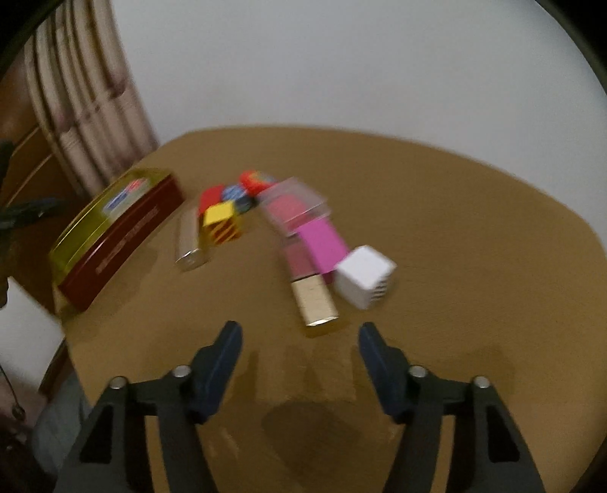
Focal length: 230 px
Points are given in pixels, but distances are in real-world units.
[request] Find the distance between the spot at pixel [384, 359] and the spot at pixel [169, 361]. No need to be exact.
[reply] about 16 cm
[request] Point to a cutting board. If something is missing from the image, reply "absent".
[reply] absent
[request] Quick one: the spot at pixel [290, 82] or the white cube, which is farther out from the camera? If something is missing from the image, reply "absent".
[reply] the spot at pixel [290, 82]
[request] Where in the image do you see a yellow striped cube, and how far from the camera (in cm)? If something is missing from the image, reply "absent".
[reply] [221, 222], 22 cm
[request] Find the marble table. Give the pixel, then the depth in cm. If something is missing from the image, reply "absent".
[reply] absent
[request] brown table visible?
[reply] yes
